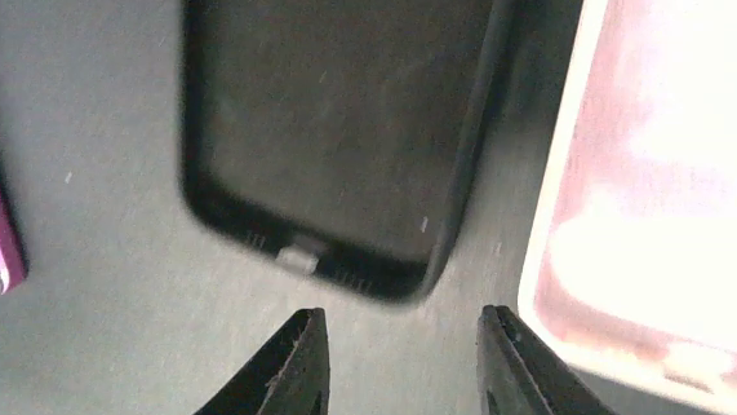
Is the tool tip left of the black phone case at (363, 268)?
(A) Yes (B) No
(B) No
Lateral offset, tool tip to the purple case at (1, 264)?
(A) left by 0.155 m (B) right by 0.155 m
(A) left by 0.155 m
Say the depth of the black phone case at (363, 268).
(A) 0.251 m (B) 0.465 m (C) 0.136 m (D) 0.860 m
(C) 0.136 m
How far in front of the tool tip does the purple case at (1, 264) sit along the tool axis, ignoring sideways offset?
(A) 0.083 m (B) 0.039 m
(A) 0.083 m
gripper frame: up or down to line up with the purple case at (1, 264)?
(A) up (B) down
(B) down
